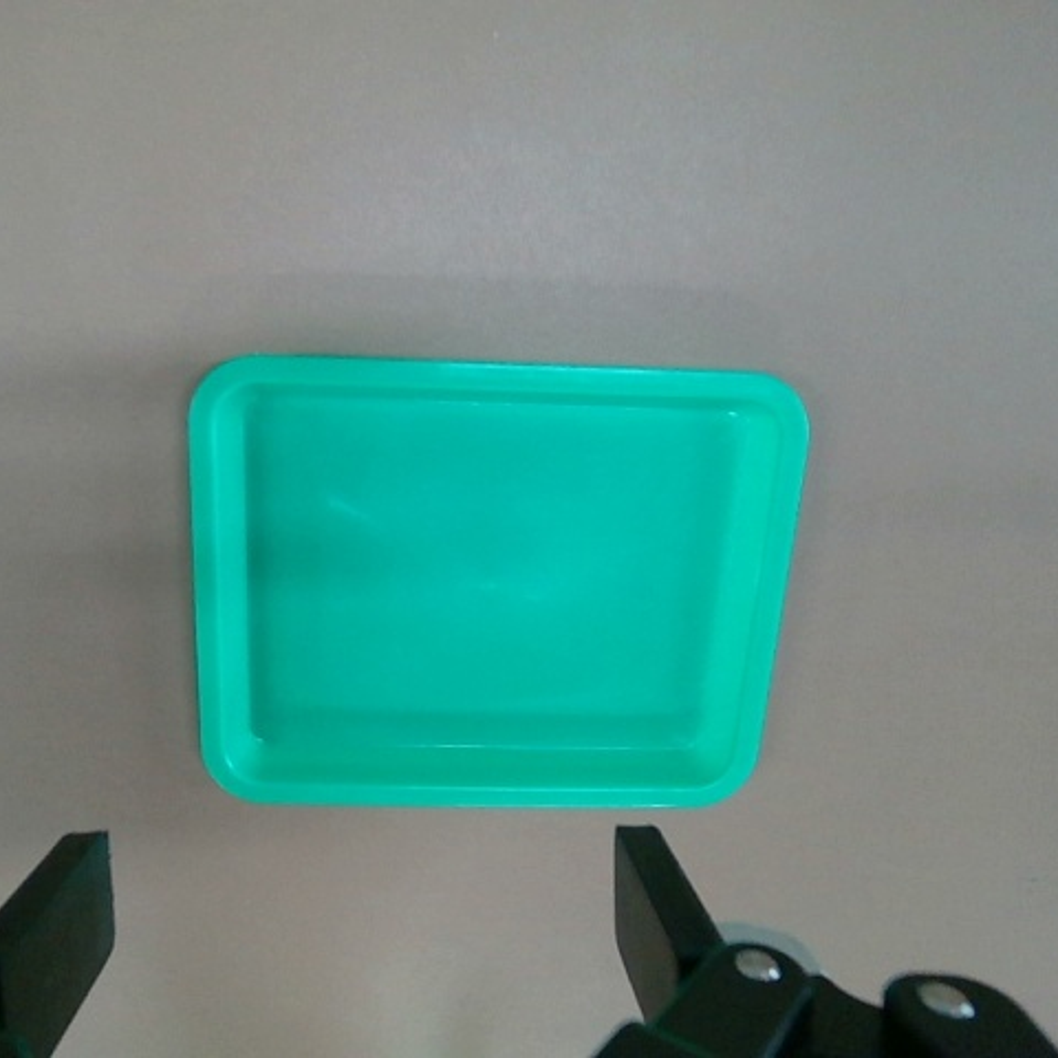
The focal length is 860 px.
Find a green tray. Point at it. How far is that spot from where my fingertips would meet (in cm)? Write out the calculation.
Where the fingertips would meet: pixel (363, 843), depth ≈ 16.4 cm
Green tray: pixel (490, 583), depth ≈ 50.4 cm
Forward = object depth − fingertip depth = 50.4 − 16.4 = 34.0 cm
Right of the fingertips ≈ 5.2 cm
Down from the fingertips ≈ -3.0 cm
Distance = √(forward² + right² + down²) = √(34.0² + 5.2² + (-3.0)²) = 34.5 cm
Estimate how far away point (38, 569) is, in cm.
49.3
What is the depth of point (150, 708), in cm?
51.9
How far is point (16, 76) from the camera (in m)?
0.422
